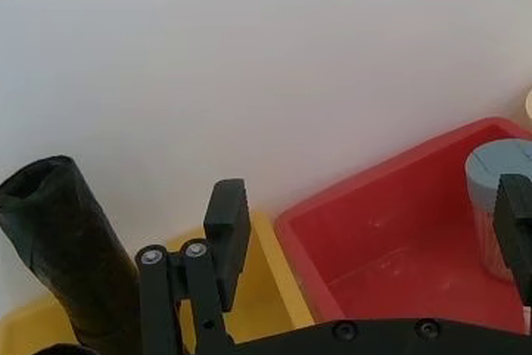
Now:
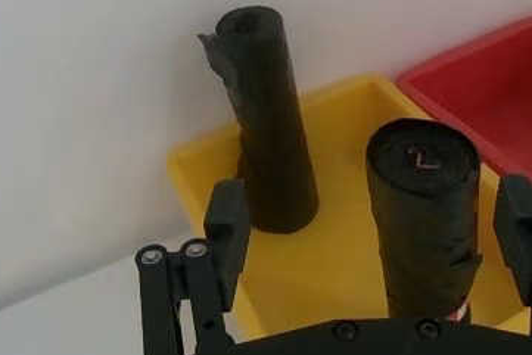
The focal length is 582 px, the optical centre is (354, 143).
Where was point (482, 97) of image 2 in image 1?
[408, 230]
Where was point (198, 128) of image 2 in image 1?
[19, 295]
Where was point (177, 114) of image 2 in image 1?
out of view
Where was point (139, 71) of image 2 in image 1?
out of view
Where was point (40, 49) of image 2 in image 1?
out of view
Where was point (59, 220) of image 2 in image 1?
out of view
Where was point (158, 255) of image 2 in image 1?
on the gripper
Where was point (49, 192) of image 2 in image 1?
out of view
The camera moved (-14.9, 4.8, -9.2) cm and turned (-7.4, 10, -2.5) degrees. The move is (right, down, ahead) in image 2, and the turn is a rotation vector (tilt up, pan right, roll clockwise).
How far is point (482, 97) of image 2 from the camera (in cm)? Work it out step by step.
Same point in image 1: (408, 230)
Lens distortion: small
Without the rotation = (408, 230) rotated by (7.4, -10, 2.5) degrees = (304, 154)
Parallax in x = 304 - 482 = -178 px
Pixels from centre = 304 - 354 = -50 px
Depth = (focal length * move right - pixels from centre * move ahead) / parallax = (582 * (-14.9) - (-50) * (-9.2)) / (-178) = (-8671.8 - 460) / (-178) = -9131.8 / (-178) = 51.3 cm
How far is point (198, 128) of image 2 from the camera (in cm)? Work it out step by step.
Same point in image 1: (19, 295)
Lens distortion: small
Without the rotation = (19, 295) rotated by (7.4, -10, 2.5) degrees = (-127, 213)
Parallax in x = -127 - 198 = -325 px
Pixels from centre = -127 - 354 = -481 px
Depth = (focal length * move right - pixels from centre * move ahead) / parallax = (582 * (-14.9) - (-481) * (-9.2)) / (-325) = (-8671.8 - 4425.2) / (-325) = -13097 / (-325) = 40.3 cm
